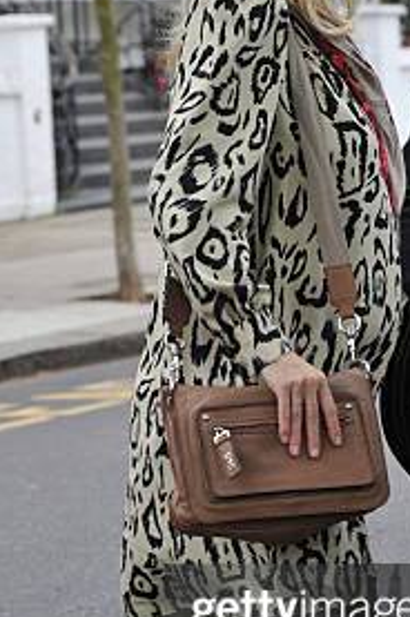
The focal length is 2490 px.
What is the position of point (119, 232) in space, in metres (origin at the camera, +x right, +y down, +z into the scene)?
(-0.52, -0.46, 15.09)

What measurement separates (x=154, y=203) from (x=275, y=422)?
0.37m

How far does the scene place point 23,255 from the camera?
59.6 feet

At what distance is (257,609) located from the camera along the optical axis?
3.76 meters

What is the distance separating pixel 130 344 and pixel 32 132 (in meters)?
7.38

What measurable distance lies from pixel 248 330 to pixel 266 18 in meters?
0.46

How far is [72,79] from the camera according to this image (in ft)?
76.5

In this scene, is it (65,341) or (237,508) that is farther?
(65,341)

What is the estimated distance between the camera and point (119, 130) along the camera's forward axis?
15902 mm

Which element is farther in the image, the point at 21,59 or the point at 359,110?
the point at 21,59

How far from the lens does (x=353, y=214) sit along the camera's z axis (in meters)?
3.75

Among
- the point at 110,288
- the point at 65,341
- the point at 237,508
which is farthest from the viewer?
the point at 110,288

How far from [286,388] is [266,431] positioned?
71 millimetres

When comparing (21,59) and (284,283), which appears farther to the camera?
(21,59)

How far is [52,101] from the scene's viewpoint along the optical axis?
21.8 meters

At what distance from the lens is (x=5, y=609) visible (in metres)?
7.07

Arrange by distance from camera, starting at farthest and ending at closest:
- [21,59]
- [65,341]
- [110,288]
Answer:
[21,59], [110,288], [65,341]

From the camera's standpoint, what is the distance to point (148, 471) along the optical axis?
12.4ft

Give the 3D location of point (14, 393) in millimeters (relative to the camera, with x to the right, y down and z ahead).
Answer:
(-929, 413, 12178)

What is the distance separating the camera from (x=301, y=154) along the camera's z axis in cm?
372

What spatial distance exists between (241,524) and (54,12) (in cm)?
2186

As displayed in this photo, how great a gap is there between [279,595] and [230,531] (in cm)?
19

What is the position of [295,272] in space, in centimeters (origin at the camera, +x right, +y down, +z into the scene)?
(13, -5, 372)
